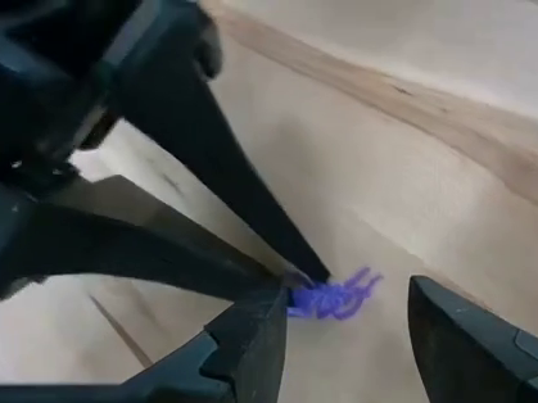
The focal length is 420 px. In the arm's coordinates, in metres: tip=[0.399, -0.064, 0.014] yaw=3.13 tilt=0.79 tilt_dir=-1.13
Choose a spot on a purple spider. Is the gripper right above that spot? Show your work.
Purple spider: pixel (324, 300)
Going straight down, the gripper lands at: (373, 308)
Offset right in the image ≈ -0.015 m
Offset up in the image ≈ 0.003 m
Image right, in the arm's axes = (cos(yaw), sin(yaw)) = (cos(3.13), sin(3.13)) = (-1.000, 0.012)
Image up, in the arm's axes = (-sin(yaw), cos(yaw)) = (-0.012, -1.000)
Move = offset right × image right + offset up × image up = -0.015 × (-1.000, 0.012) + 0.003 × (-0.012, -1.000) = (0.015, -0.003) m
Target = tip + move = (0.399, -0.064) + (0.015, -0.003) = (0.414, -0.067) m
Length of the move = √(0.015² + (-0.003)²) = 0.015 m
Lined up (within 0.02 m)? 0.015 < 0.02, so yes
